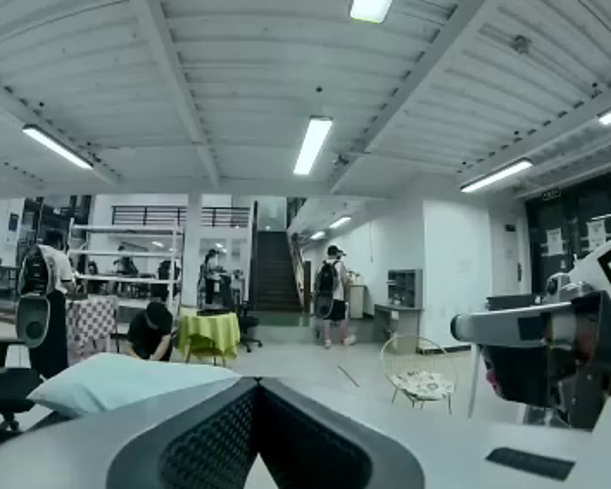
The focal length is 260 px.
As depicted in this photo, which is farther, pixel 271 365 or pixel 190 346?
pixel 271 365

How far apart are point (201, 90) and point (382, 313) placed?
170.92 inches

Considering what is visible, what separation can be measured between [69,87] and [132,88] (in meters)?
0.66

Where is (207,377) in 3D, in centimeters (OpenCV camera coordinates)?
(-34.7, 49.5, 84.5)

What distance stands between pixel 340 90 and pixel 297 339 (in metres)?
3.80

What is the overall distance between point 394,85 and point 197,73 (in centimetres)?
181.1

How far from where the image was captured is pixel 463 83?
6.874 ft

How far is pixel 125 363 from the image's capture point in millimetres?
810

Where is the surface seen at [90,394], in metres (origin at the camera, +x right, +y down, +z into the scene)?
(-0.648, 0.476, 0.566)

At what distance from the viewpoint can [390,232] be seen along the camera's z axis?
491.2 centimetres

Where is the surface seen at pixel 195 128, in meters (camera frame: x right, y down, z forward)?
(-1.163, -1.286, 2.538)

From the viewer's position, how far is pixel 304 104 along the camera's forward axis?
2.53 m

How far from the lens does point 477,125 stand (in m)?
2.73

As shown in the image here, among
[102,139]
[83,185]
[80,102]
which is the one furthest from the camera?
[83,185]

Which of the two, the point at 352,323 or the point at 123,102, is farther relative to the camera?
the point at 352,323

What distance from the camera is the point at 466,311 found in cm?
397.8

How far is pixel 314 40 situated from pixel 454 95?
150.2 cm

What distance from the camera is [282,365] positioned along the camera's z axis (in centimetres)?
316.0

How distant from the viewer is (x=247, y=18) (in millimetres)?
1467

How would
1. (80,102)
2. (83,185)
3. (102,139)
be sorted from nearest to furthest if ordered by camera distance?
(80,102)
(102,139)
(83,185)

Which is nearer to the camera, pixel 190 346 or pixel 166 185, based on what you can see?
pixel 190 346

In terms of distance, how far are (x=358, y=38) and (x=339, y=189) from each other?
3043 millimetres

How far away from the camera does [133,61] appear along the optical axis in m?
1.65
